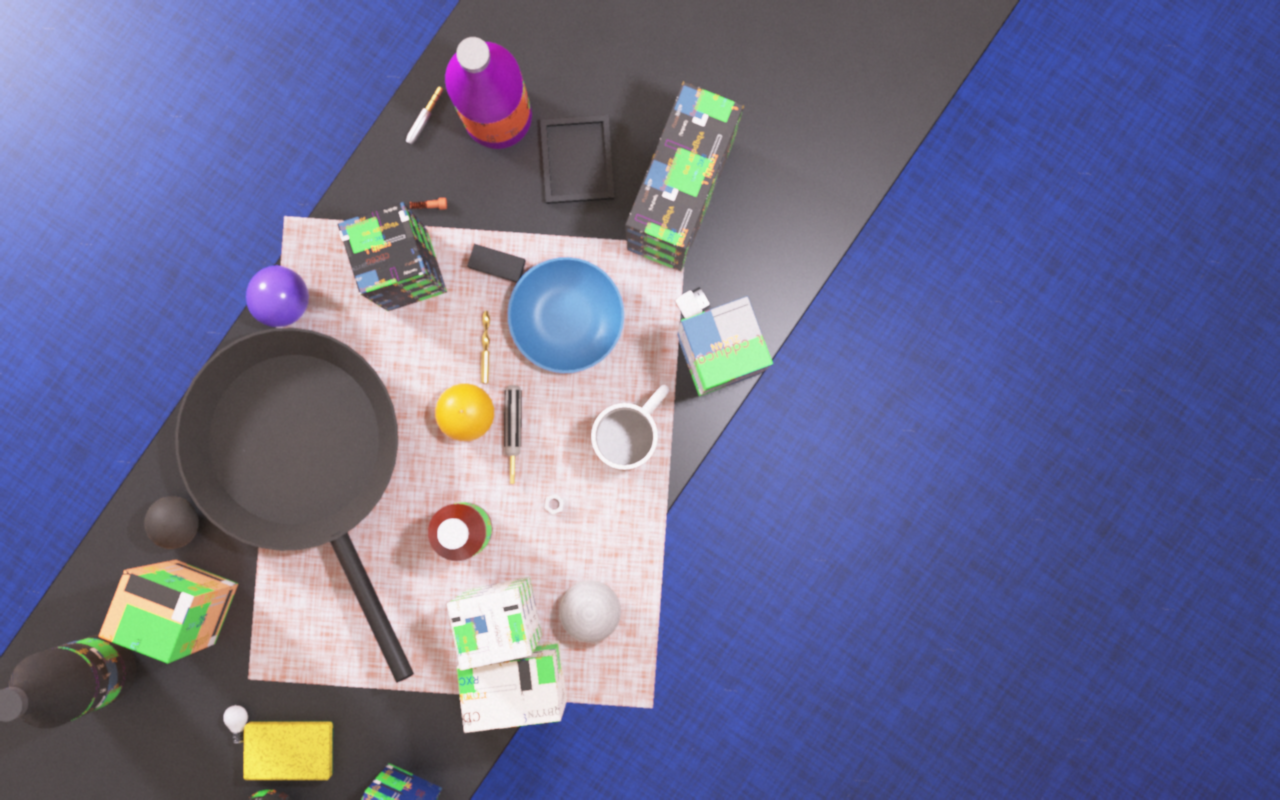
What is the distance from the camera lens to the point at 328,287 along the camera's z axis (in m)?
2.007

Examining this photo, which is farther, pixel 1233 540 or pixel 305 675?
pixel 1233 540

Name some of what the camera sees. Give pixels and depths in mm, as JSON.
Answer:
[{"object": "tray", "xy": [577, 159], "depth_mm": 2009}, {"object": "box", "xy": [392, 257], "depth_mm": 1802}]

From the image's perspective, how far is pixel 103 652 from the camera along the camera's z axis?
1.908m

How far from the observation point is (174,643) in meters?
1.793

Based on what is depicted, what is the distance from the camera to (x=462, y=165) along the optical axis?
6.602 ft

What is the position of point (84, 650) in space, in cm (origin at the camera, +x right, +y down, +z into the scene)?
(-57.0, 25.7, 186.8)

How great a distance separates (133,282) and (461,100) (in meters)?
1.014

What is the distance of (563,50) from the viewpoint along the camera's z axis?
2.017 metres

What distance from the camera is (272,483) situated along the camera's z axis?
199.5cm

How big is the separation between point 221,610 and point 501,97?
2.069ft

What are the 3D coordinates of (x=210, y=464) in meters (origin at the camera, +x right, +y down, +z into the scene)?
(-0.470, 0.071, 1.993)

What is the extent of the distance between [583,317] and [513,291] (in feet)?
0.274

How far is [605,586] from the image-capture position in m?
1.953

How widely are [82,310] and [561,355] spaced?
978mm

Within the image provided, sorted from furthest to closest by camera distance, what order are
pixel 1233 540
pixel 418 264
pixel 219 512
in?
1. pixel 1233 540
2. pixel 219 512
3. pixel 418 264

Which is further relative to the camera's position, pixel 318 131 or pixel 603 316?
pixel 318 131

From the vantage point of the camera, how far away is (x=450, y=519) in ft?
6.098
